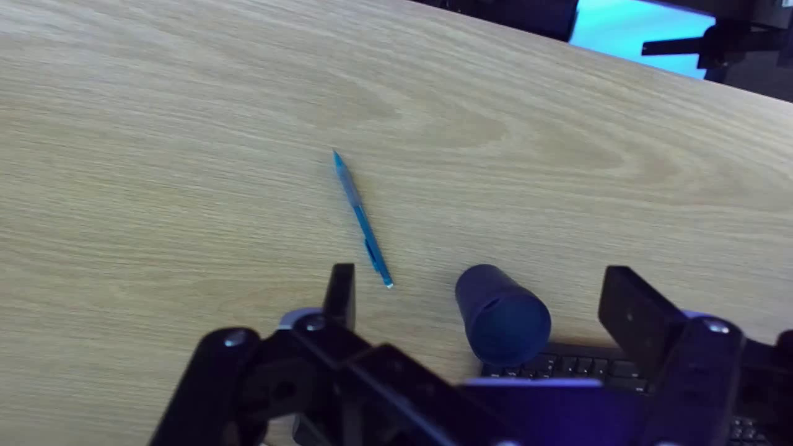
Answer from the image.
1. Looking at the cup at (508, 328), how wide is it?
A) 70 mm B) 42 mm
A) 70 mm
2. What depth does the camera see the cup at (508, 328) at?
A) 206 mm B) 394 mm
B) 394 mm
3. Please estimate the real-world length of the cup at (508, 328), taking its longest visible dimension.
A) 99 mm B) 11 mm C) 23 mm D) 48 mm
A) 99 mm
